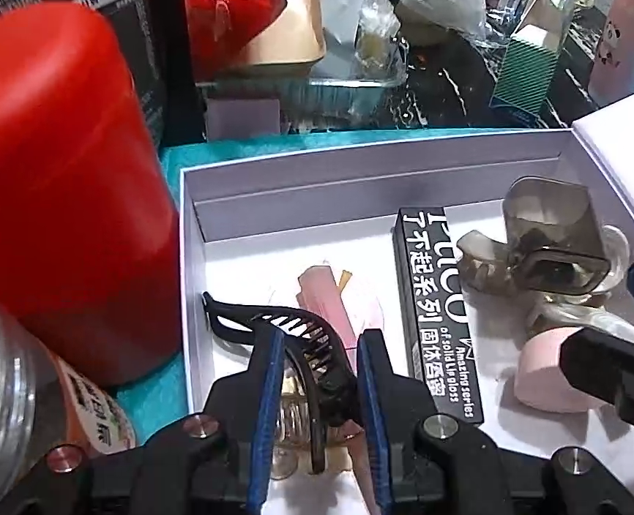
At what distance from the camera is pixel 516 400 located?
0.195 metres

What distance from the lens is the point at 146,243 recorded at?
161 mm

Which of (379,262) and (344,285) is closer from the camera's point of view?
(344,285)

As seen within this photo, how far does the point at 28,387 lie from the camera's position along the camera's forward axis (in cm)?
10.2

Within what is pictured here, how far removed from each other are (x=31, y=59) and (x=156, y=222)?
0.080 meters

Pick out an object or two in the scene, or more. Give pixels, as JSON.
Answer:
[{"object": "black toothed plastic hair clip", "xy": [311, 350]}]

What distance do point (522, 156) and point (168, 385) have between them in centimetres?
22.7

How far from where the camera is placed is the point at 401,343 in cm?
21.2

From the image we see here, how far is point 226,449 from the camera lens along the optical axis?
0.078m

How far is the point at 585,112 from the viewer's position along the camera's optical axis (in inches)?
13.75

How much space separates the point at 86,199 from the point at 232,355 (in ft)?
0.355

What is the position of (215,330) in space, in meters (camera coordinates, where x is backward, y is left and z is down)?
(-0.206, 0.047, 0.035)

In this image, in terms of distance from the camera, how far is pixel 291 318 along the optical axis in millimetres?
181

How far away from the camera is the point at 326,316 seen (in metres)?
0.191

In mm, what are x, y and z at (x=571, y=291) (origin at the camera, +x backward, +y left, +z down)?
(-179, -114, 17)

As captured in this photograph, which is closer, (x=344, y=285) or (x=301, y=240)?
(x=344, y=285)

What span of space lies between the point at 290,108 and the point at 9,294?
8.55 inches
